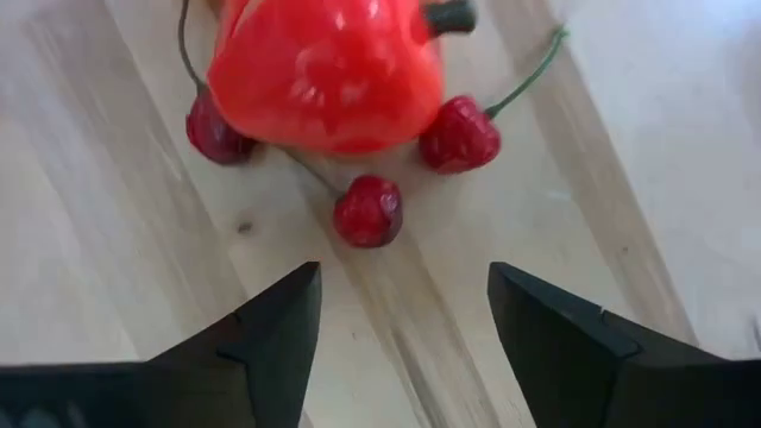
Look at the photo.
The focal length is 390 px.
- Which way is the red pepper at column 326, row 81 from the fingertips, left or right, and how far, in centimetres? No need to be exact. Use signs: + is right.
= -2
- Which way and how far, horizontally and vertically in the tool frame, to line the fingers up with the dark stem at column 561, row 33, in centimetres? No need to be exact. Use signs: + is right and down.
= (5, -7)
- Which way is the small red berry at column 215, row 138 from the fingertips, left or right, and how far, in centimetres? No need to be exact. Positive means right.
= -6
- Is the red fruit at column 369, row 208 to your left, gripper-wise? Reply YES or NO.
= YES.
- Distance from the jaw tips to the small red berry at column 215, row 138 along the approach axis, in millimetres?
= 18
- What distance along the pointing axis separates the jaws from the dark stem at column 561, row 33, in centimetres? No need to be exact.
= 4
